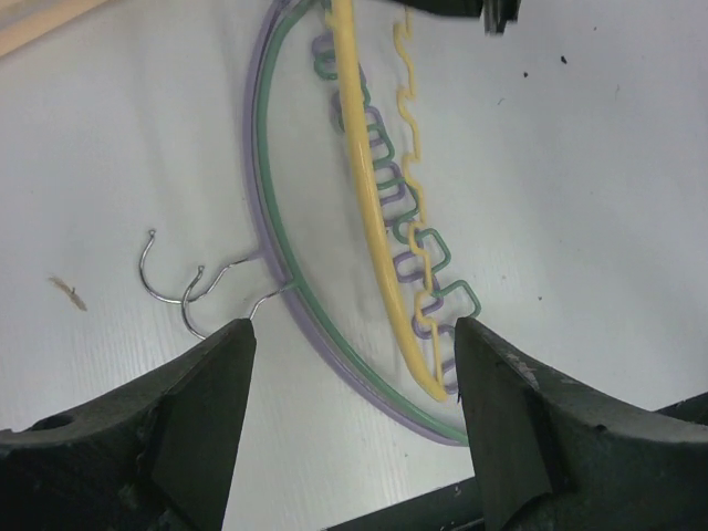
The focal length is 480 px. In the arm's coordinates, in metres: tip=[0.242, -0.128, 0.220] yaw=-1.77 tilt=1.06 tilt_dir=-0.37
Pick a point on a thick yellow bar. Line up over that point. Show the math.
Thick yellow bar: at (343, 43)
Going straight down, the gripper lands at: (276, 334)
Error right in the picture ≈ 0.014 m
Error up in the picture ≈ 0.142 m
Picture right, in the arm's axes = (cos(yaw), sin(yaw)) = (cos(-1.77), sin(-1.77)) = (-0.198, -0.980)
Picture up, in the arm's axes = (-sin(yaw), cos(yaw)) = (0.980, -0.198)
Move = error right × picture right + error up × picture up = 0.014 × (-0.198, -0.980) + 0.142 × (0.980, -0.198) = (0.136, -0.042) m
Target = tip + move = (0.242, -0.128) + (0.136, -0.042) = (0.378, -0.170) m
Distance to move = √(0.136² + (-0.042)²) = 0.142 m
Lined up already (within 0.02 m)? 0.142 ≥ 0.02, so no
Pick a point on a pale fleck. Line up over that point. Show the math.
Pale fleck: at (56, 281)
Going straight down, the gripper lands at: (276, 334)
Error right in the picture ≈ -0.145 m
Error up in the picture ≈ 0.035 m
Picture right, in the arm's axes = (cos(yaw), sin(yaw)) = (cos(-1.77), sin(-1.77)) = (-0.198, -0.980)
Picture up, in the arm's axes = (-sin(yaw), cos(yaw)) = (0.980, -0.198)
Move = error right × picture right + error up × picture up = -0.145 × (-0.198, -0.980) + 0.035 × (0.980, -0.198) = (0.063, 0.135) m
Target = tip + move = (0.242, -0.128) + (0.063, 0.135) = (0.305, 0.007) m
Distance to move = √(0.063² + 0.135²) = 0.149 m
Lined up already (within 0.02 m)? 0.149 ≥ 0.02, so no
